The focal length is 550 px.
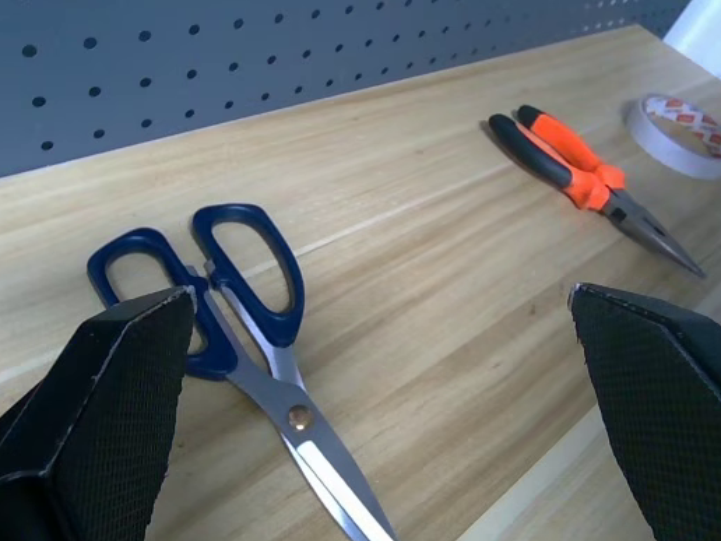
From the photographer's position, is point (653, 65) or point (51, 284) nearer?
point (51, 284)

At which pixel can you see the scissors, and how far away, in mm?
(236, 325), 239 mm

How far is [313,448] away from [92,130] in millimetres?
188

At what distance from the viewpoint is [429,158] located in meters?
0.352

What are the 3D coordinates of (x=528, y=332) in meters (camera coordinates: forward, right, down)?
(0.286, 0.086, 0.031)

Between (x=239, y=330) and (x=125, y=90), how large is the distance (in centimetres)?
13.2

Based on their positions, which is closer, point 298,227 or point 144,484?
point 144,484

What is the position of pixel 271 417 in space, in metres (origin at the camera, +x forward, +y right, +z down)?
(0.212, -0.034, 0.056)

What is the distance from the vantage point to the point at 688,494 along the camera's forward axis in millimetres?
73

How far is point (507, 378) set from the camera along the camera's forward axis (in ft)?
0.870

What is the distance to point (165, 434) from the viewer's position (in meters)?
0.088

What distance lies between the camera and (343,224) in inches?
11.66

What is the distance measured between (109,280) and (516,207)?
23.7cm

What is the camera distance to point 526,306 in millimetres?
297

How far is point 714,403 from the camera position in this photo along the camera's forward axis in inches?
2.67

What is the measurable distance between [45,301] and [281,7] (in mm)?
186

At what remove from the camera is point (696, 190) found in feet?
1.381

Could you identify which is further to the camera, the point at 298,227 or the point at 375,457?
the point at 298,227
